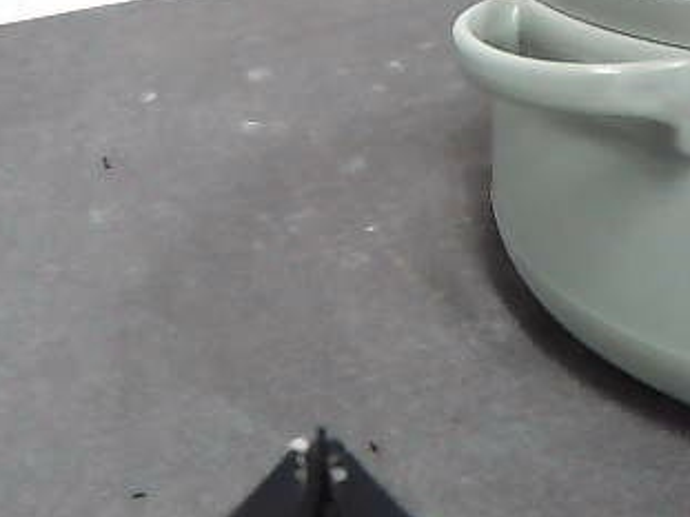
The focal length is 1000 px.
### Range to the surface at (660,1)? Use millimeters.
238 millimeters

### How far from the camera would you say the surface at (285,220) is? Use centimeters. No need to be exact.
44 centimeters

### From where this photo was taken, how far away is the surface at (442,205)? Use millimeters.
436 millimeters

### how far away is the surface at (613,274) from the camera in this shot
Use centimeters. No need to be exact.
28 centimeters

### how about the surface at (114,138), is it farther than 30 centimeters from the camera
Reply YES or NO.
YES

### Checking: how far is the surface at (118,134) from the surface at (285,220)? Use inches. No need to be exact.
6 inches

